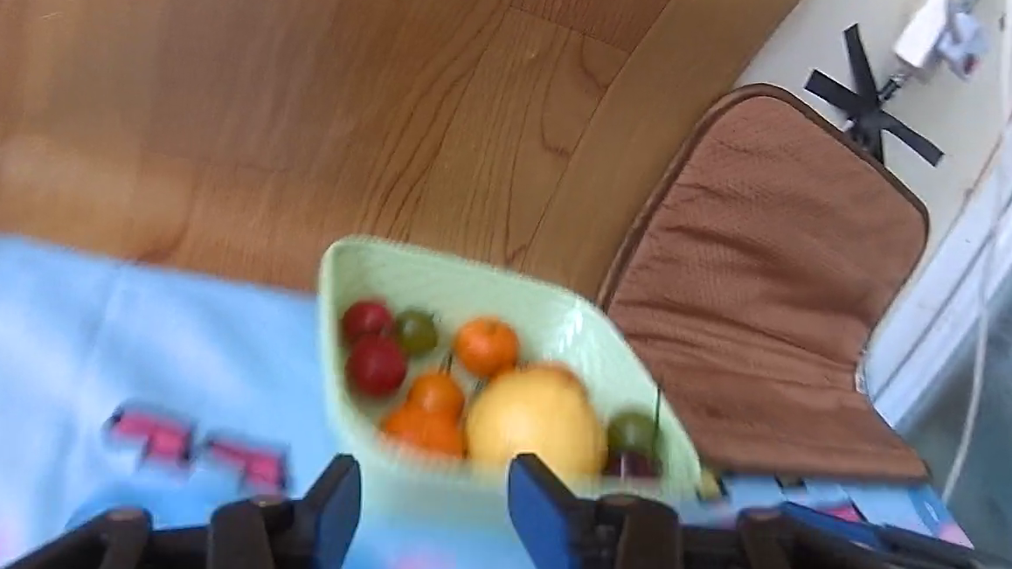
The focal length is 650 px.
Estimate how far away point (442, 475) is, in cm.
22.3
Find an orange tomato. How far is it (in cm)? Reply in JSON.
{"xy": [483, 346], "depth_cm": 35.7}
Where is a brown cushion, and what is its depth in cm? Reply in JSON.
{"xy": [751, 283], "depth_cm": 50.4}
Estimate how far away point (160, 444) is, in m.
0.24
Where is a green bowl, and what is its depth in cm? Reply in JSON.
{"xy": [561, 327], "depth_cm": 39.2}
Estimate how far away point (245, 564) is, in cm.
8.1
